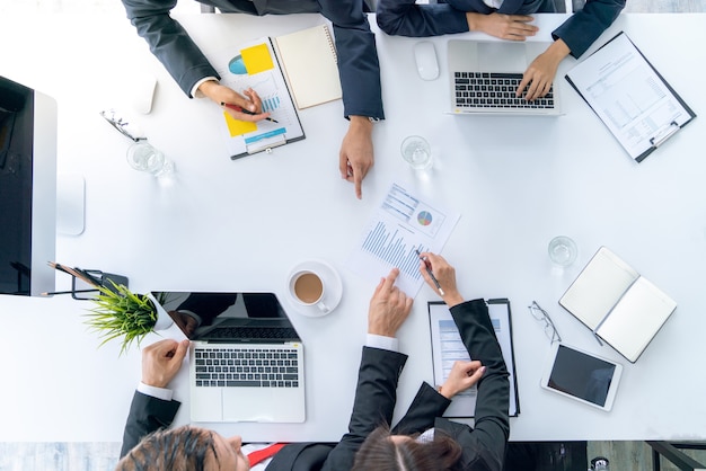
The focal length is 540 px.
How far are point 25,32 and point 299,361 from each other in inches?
44.7

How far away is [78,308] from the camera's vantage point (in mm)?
1407

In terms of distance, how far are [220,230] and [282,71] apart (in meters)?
0.45

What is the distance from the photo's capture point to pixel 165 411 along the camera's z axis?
1.35 meters

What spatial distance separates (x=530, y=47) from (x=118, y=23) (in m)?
1.10

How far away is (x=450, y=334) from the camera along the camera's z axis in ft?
4.52

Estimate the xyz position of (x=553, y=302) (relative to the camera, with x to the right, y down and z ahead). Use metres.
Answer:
(0.51, 0.17, 1.37)

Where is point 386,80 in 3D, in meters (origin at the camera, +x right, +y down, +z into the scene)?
(0.09, -0.41, 1.43)

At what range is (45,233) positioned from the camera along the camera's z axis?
4.20 ft

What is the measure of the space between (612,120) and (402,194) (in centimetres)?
58

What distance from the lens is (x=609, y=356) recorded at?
1347 mm

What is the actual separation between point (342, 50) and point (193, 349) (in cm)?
86

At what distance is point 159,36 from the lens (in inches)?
54.0

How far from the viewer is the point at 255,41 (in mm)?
1439

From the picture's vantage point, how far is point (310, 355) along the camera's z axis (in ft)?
4.51

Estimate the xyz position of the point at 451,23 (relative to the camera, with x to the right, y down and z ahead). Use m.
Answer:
(0.26, -0.56, 1.42)

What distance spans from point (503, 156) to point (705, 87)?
557mm

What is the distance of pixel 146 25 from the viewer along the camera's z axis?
1.38 metres
